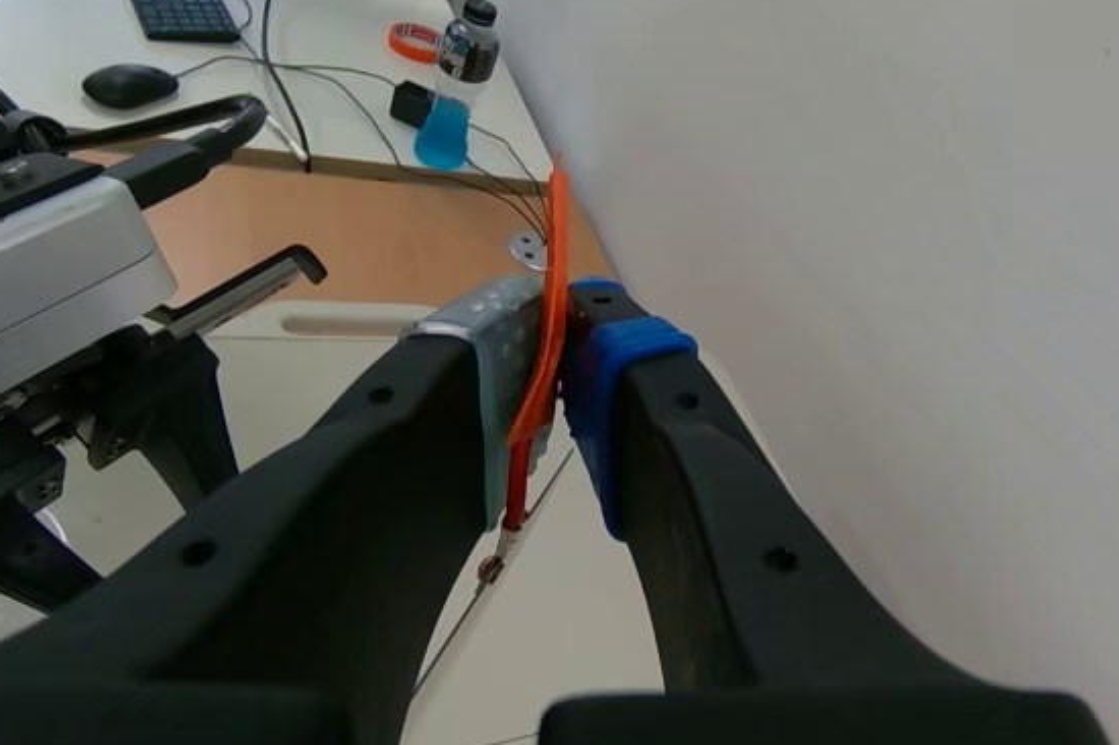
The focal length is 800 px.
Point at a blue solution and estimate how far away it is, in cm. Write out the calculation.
Location: (444, 133)
Opposite edges: (440, 167), (444, 98)
Apparent size = sqrt((444 - 440)^2 + (167 - 98)^2) = 69 px
Physical size ≈ 8.8 cm
Depth = focal length * physical size / apparent size = 800 * 8.8 / 69 = 102.0 cm
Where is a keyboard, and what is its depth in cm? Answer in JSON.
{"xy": [178, 1], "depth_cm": 105.6}
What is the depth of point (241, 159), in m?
0.914
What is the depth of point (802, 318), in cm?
75.3
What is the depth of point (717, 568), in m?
0.065
